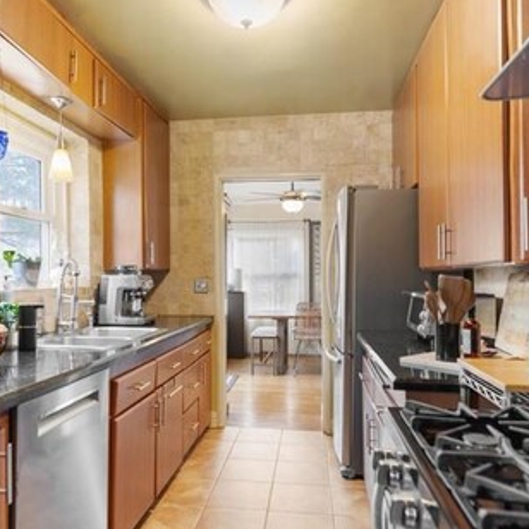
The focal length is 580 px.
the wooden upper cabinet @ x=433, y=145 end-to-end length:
3 ft
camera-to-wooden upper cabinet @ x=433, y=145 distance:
7 ft
